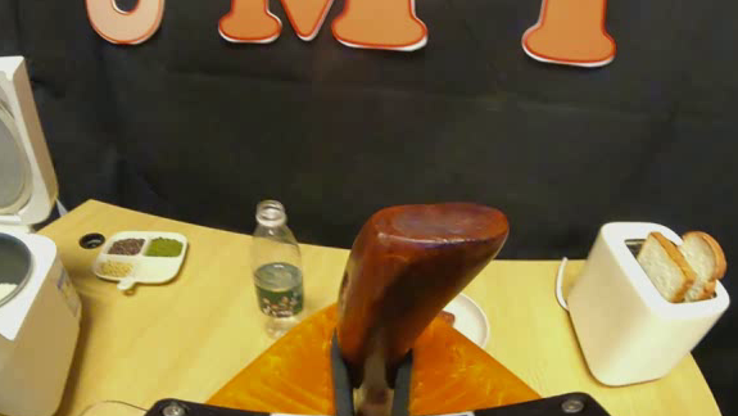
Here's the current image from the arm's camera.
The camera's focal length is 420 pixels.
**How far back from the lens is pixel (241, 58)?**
~25.6 inches

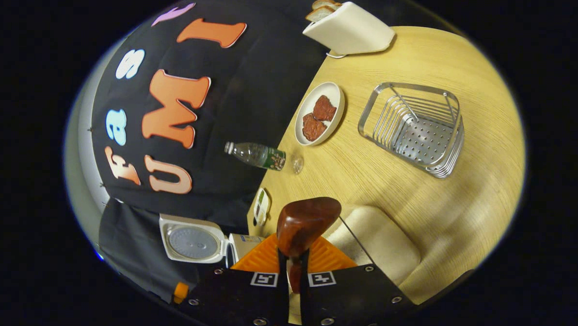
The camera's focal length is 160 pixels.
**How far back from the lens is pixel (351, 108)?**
~12.4 inches

